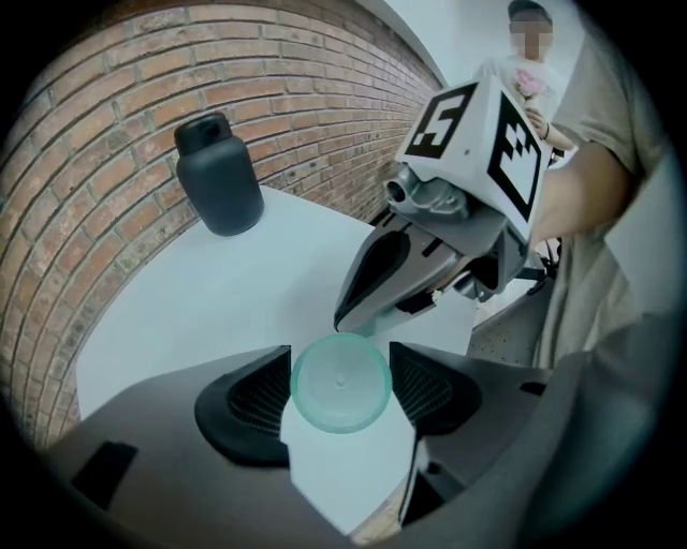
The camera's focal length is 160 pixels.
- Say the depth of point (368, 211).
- Around 1135 mm.
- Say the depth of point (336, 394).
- Around 65 mm.
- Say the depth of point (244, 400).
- Around 44 mm.
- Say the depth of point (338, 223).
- Around 303 mm.
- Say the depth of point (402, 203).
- Around 109 mm.
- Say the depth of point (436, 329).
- Around 184 mm.
